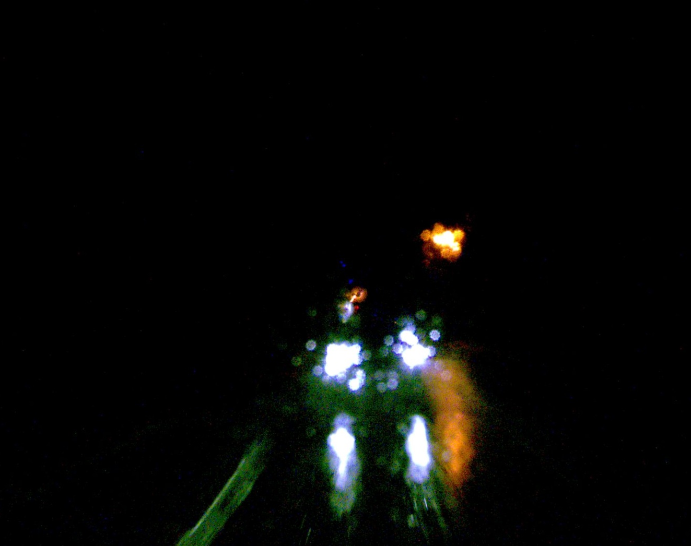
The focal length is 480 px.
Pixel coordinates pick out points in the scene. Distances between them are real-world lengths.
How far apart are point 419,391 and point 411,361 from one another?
1.01 m

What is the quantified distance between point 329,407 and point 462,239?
25859 mm

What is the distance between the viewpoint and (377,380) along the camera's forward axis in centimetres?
881

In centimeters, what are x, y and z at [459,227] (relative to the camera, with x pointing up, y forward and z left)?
(307, 3174, -759)

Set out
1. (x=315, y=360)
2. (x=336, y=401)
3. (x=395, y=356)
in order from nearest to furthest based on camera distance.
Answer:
(x=336, y=401)
(x=395, y=356)
(x=315, y=360)

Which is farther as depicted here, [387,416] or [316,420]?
[387,416]

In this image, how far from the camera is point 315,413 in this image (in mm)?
8671

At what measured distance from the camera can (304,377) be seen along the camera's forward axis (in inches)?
563

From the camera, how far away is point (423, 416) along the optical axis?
306 inches

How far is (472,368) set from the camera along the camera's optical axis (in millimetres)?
14465

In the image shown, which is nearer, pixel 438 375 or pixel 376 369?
pixel 376 369

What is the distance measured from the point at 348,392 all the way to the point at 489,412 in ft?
8.80

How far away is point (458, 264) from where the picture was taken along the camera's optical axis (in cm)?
2894

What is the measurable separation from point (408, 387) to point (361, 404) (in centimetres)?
95

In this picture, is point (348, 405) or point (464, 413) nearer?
point (464, 413)

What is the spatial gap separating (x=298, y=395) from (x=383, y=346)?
8.03 ft

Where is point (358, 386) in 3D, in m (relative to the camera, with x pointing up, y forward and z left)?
(-2.12, 8.82, -0.22)

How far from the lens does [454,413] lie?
25.5 feet

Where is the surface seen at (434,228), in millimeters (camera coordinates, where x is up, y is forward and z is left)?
(3179, 34160, -6393)

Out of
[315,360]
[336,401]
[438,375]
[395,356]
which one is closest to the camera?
[336,401]

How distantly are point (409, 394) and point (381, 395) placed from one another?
68 cm

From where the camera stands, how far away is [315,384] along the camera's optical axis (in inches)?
496

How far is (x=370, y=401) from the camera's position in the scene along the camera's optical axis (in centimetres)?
890
